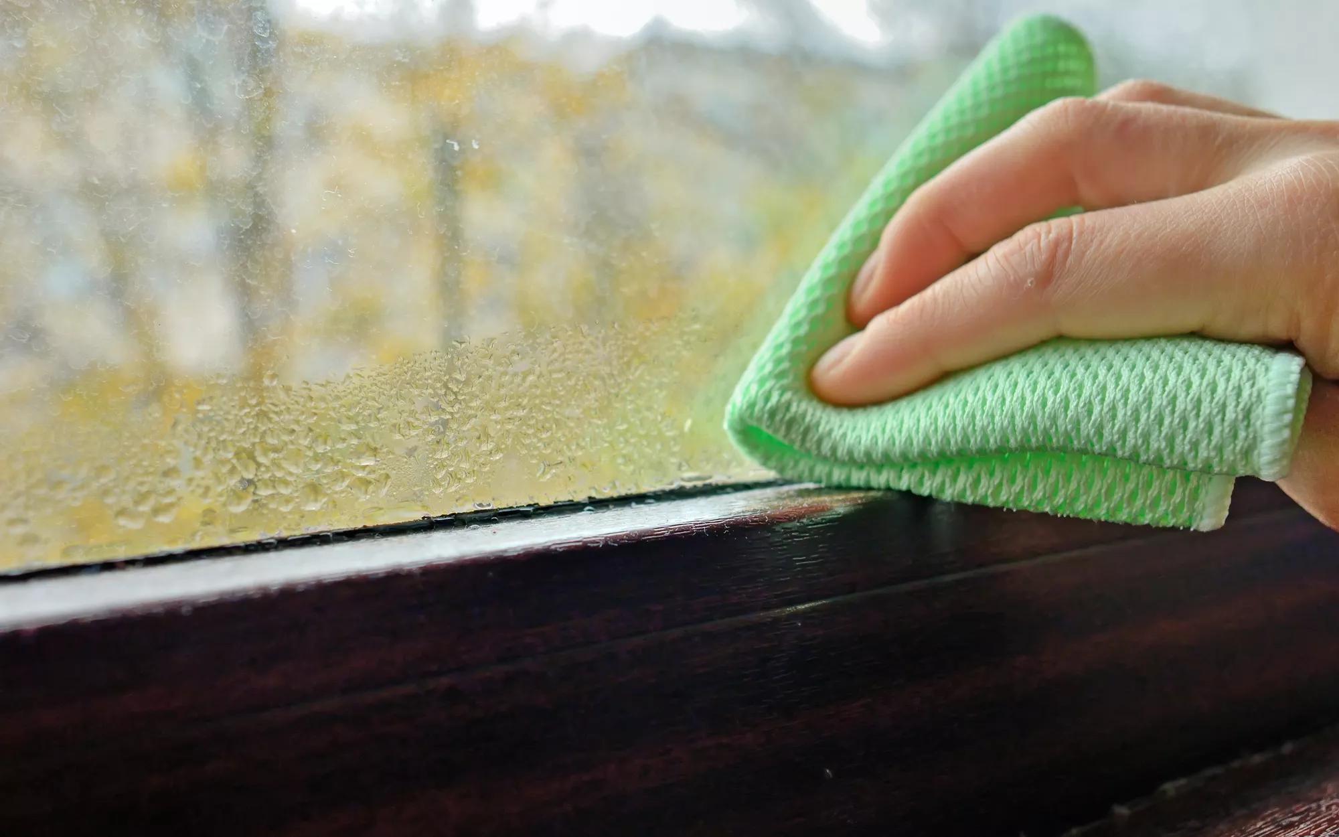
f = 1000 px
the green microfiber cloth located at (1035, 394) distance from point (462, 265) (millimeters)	109
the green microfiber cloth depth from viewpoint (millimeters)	178
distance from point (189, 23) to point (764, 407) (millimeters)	125
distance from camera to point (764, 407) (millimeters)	204
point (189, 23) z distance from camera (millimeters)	170
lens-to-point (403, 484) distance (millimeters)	182
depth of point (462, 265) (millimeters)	193
